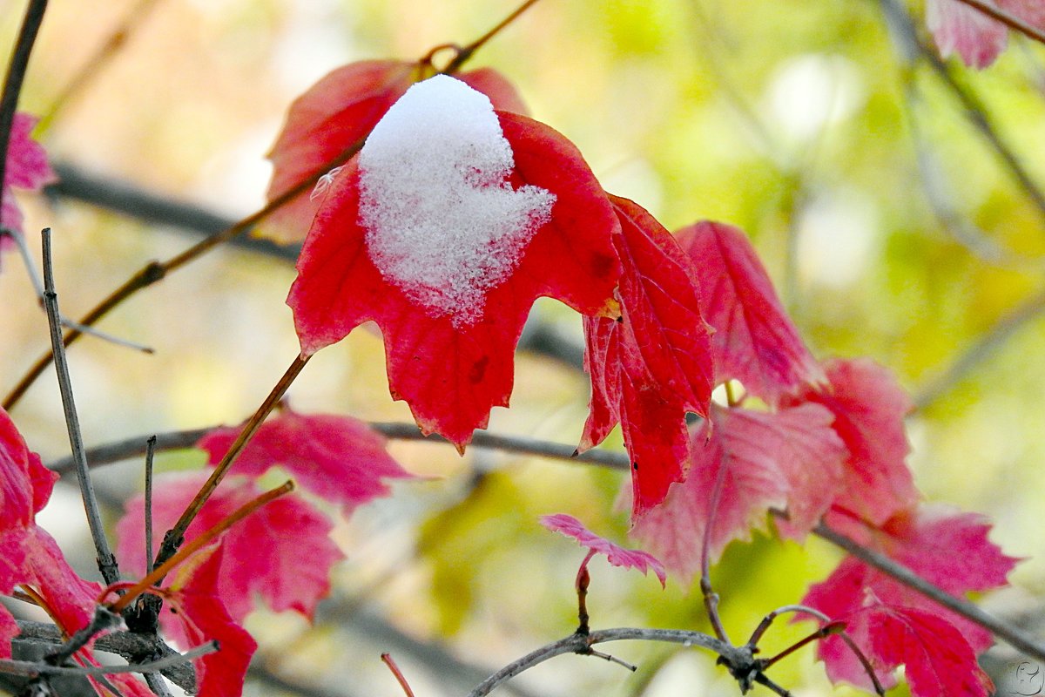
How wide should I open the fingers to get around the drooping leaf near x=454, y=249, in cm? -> It's about 5.4 cm across.
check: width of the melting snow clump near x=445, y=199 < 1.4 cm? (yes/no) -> no
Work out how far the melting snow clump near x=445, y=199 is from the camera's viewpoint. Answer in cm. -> Close to 25.3 cm.
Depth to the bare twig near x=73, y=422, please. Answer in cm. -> Estimated at 26.1 cm.
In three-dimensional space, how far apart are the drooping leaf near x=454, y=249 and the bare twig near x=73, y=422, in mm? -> 79 mm
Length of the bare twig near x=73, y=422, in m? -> Around 0.066 m, longest side.
